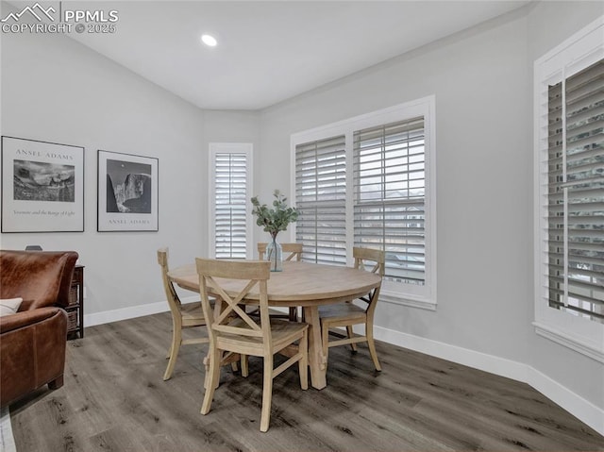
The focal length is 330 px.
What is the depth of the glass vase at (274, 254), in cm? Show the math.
Endpoints: (274, 237), (273, 271)
Physical size ~ 30.2 cm
Size in the image = sqrt((274 - 273)**2 + (271 - 237)**2) = 34 px
Depth = focal length * physical size / size in the image = 330 * 30.2 / 34 = 293.1 cm
